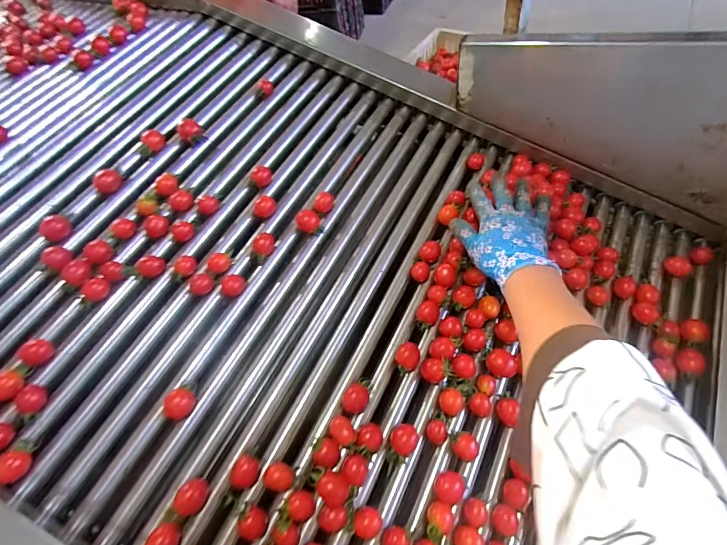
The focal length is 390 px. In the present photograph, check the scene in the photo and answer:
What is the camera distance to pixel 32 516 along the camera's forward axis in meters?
0.344

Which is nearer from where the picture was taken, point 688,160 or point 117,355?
point 117,355

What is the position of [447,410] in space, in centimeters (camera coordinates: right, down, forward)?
(9.0, 15.0, 41.8)

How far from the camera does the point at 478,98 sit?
0.563m

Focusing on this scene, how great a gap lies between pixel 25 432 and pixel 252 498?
0.224m

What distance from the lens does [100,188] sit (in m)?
0.478

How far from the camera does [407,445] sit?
1.305ft

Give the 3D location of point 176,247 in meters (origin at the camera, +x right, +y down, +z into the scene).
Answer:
(-0.232, -0.031, 0.480)

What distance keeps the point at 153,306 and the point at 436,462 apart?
1.177 feet

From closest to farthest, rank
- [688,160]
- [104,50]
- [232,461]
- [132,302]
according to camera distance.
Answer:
[232,461]
[132,302]
[688,160]
[104,50]

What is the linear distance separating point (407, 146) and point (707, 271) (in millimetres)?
469

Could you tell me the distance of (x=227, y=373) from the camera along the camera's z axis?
0.425 m

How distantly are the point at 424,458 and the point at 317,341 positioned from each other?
0.172 m

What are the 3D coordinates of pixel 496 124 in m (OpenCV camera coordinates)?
(0.199, -0.222, 0.577)

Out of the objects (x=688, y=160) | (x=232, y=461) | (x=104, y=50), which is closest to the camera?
(x=232, y=461)

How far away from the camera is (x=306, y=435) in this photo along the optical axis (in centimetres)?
40.9

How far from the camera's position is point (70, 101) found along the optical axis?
1.821 ft

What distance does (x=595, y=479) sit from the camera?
0.207 m

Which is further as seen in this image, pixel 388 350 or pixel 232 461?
pixel 388 350

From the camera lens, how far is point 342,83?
0.639 meters

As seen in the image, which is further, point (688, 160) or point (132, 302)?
point (688, 160)

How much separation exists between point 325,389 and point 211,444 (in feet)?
0.418

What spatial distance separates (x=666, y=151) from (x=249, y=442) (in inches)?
24.77
